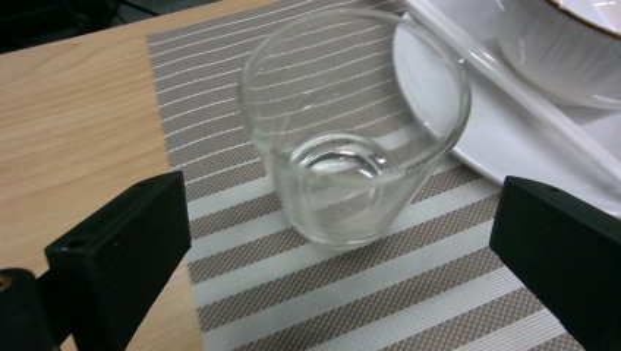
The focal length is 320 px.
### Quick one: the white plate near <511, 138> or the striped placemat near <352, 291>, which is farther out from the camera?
white plate

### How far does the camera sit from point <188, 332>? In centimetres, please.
14.7

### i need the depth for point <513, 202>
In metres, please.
0.085

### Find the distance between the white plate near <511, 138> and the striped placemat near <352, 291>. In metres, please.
0.126

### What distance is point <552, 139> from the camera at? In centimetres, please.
17.6

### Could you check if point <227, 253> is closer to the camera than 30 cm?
yep

